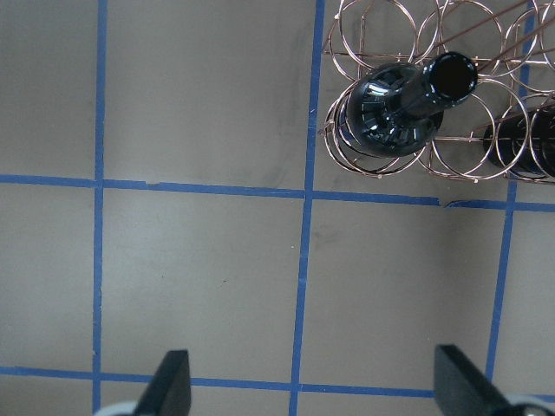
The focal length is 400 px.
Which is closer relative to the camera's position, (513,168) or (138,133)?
(513,168)

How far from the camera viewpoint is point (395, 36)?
45.1 centimetres

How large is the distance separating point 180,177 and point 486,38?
382 millimetres

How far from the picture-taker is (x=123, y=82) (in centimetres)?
45.6

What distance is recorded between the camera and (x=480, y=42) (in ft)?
1.481

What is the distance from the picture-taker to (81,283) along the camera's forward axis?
1.578ft

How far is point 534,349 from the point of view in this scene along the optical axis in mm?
490

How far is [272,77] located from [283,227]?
0.567 ft

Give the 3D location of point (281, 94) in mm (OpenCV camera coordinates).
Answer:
(-2, -127, 457)

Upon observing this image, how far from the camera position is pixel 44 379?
1.622 ft

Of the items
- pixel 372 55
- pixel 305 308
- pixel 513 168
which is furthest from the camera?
pixel 305 308

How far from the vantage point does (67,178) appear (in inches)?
18.40

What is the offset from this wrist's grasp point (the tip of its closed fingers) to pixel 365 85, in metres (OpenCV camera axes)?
(0.051, -0.150, 0.139)

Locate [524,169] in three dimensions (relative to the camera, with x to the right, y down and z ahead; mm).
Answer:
(237, -35, 392)

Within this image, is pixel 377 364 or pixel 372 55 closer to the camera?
pixel 372 55

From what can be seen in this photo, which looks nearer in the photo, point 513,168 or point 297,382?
point 513,168

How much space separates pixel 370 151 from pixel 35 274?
42.1 centimetres

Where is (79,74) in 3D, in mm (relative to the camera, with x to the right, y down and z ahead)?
(-231, -149, 455)

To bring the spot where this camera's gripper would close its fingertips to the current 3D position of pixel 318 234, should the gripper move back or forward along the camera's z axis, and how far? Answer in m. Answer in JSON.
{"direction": "forward", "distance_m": 0.315}

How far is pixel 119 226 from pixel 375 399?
1.237 ft

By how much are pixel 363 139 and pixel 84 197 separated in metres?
0.339

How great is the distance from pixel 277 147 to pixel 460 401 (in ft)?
1.206

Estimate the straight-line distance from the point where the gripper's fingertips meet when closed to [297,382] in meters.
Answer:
0.371

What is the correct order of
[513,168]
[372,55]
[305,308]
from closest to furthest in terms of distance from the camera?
[513,168], [372,55], [305,308]

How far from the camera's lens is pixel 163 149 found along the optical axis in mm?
464

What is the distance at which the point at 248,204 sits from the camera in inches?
18.54

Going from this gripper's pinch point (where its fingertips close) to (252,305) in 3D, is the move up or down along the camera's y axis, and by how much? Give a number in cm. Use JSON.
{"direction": "down", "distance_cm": 6.1}
